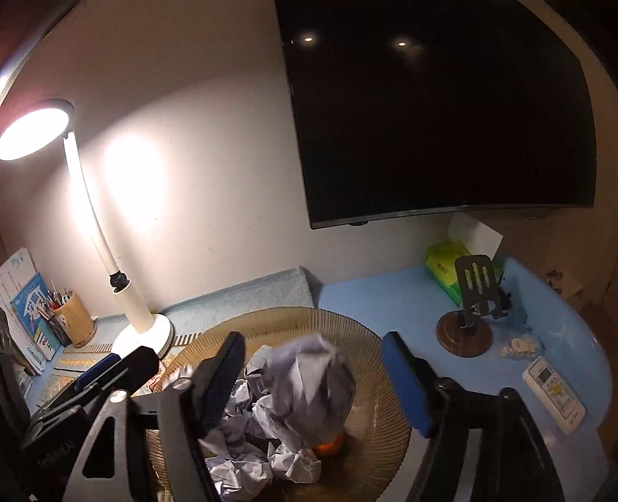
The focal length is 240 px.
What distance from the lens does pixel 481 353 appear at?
0.865ft

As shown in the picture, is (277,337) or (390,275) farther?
(390,275)

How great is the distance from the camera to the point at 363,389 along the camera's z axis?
0.745 feet

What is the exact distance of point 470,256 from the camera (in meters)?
0.272

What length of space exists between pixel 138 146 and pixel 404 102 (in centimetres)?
41.3

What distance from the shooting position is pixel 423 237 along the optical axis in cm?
43.9

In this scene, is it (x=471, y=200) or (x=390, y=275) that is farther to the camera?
(x=390, y=275)

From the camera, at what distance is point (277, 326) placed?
303 mm

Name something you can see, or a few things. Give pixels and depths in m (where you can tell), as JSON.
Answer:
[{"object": "green tissue pack", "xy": [444, 266], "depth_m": 0.381}, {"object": "phone stand", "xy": [467, 328]}, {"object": "dark screen", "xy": [444, 115], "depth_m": 0.223}, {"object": "ribbed amber glass bowl", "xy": [278, 312]}, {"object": "remote", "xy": [554, 394]}]

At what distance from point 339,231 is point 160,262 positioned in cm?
34.9

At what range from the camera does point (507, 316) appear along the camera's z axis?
29.8 centimetres

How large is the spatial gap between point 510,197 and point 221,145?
492 mm

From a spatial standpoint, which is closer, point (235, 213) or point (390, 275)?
point (235, 213)

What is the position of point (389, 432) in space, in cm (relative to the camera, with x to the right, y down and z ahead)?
(6.8, 13.8, 16.6)

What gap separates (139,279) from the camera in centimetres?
40.8

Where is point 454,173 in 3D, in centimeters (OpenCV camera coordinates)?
(19.7, -14.0, 26.6)

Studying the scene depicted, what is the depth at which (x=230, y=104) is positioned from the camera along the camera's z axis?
283mm

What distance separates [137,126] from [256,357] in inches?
16.45
